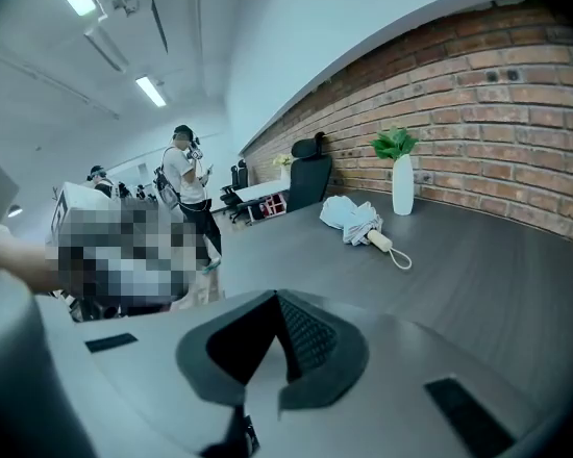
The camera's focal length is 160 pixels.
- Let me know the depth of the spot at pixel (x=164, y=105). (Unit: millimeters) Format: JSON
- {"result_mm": 2405}
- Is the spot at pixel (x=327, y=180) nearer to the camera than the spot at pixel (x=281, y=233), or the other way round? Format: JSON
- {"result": "spot at pixel (x=281, y=233)"}
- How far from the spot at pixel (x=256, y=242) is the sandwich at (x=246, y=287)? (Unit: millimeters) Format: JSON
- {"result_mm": null}
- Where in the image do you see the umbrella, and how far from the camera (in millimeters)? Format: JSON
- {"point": [354, 218], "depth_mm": 421}
